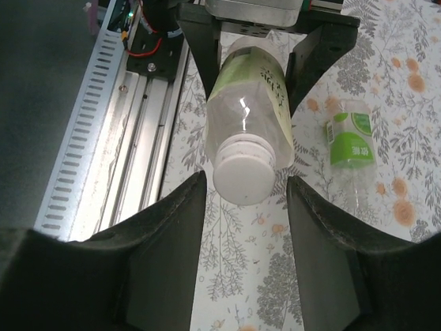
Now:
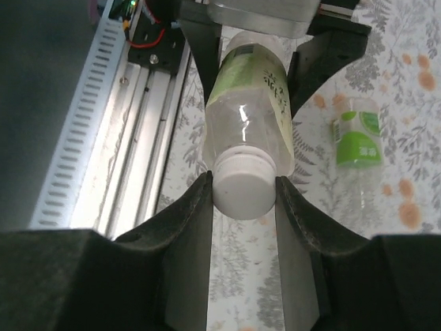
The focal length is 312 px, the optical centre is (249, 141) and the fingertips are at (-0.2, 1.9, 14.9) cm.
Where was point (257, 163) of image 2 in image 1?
[257, 149]
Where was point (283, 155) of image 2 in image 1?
[282, 145]
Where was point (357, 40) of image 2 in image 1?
[347, 31]
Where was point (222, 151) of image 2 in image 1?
[223, 140]
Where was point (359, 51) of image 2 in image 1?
[351, 42]
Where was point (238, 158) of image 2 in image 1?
[238, 144]
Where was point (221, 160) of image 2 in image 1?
[222, 148]
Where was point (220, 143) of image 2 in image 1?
[221, 133]
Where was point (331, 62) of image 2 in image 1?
[324, 56]
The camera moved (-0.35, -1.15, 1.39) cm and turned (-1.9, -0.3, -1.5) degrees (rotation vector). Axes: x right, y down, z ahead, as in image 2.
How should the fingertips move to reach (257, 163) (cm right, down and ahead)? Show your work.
Match in image 1: (257, 149)
Lens distortion: small
With the camera's turn undone = (257, 149) rotated by (1.9, 0.3, 1.5) degrees = (259, 139)
Parallax in y = 139 - 163 = -24 px
Pixels from centre = 139 - 141 = -2 px
Depth = (focal length * move down - pixels from centre * move ahead) / parallax = (312 * (-1.15) - (-2) * 1.39) / (-24) = (-358.8 - (-2.78)) / (-24) = -356.02 / (-24) = 14.8 cm
Right of the camera = (x - centre x) * depth / focal length = (257 - 249) * 14.8 / 312 = 0.4 cm
Down from the camera = (y - centre y) * depth / focal length = (163 - 141) * 14.8 / 312 = 1.0 cm
From the fingertips = (right, down, depth) - fingertips = (0.4, 1.0, 14.8) - (-0.2, 1.9, 14.9) = (0.6, -0.9, -0.1) cm
Between the fingers? maybe
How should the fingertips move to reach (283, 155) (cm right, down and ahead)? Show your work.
Match in image 1: (282, 145)
Lens distortion: small
With the camera's turn undone = (282, 145) rotated by (1.9, 0.3, 1.5) degrees = (284, 136)
Parallax in y = 136 - 155 = -19 px
Pixels from centre = 136 - 141 = -5 px
Depth = (focal length * move down - pixels from centre * move ahead) / parallax = (312 * (-1.15) - (-5) * 1.39) / (-19) = (-358.8 - (-6.95)) / (-19) = -351.85 / (-19) = 18.5 cm
Right of the camera = (x - centre x) * depth / focal length = (283 - 249) * 18.5 / 312 = 2.0 cm
Down from the camera = (y - centre y) * depth / focal length = (155 - 141) * 18.5 / 312 = 0.8 cm
From the fingertips = (right, down, depth) - fingertips = (2.0, 0.8, 18.5) - (-0.2, 1.9, 14.9) = (2.2, -1.1, 3.6) cm
Between the fingers? no
